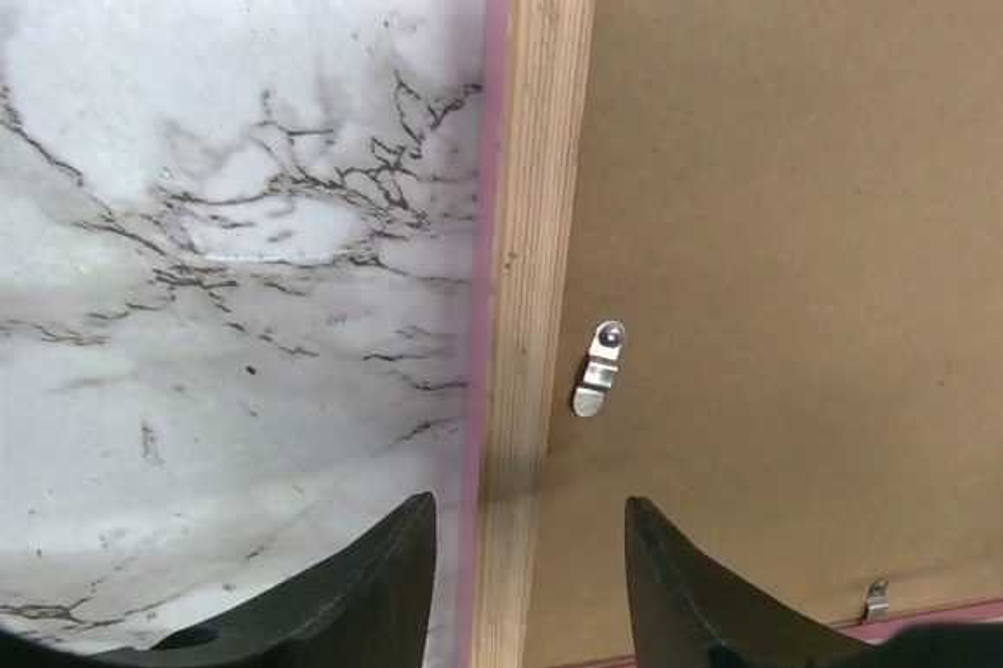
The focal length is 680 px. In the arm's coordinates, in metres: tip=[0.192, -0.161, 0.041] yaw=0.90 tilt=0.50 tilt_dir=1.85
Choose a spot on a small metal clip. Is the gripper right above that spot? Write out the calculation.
Small metal clip: at (599, 368)
Spot straight below the gripper: (517, 485)
Gap right in the image ≈ 0.023 m
Gap up in the image ≈ 0.024 m
Image right, in the arm's axes = (cos(yaw), sin(yaw)) = (cos(0.90), sin(0.90)) = (0.622, 0.783)
Image up, in the arm's axes = (-sin(yaw), cos(yaw)) = (-0.783, 0.622)
Move = gap right · image right + gap up · image up = 0.023 · (0.622, 0.783) + 0.024 · (-0.783, 0.622) = (-0.004, 0.033) m
New position = tip + move = (0.192, -0.161) + (-0.004, 0.033) = (0.188, -0.128) m
Length of the move = √((-0.004)² + 0.033²) = 0.033 m
Lined up (within 0.02 m)? 0.033 ≥ 0.02, so no
